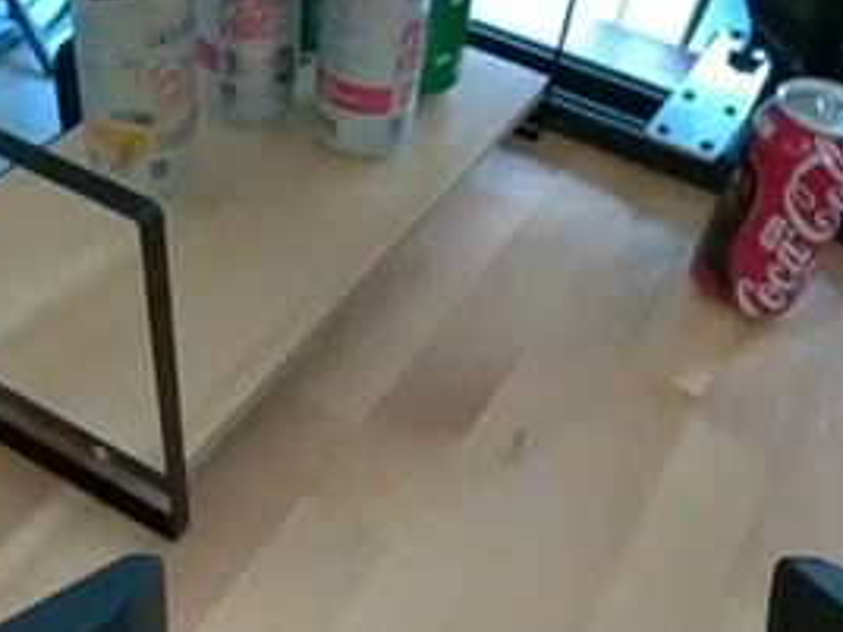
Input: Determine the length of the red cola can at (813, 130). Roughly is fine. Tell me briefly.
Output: around 13 centimeters
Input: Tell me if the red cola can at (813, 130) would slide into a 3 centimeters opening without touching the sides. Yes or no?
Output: No.
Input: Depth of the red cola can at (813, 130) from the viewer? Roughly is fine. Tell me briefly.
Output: Maybe 50 centimeters.
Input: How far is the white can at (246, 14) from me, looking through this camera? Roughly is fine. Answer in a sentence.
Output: It's 54 centimeters away.
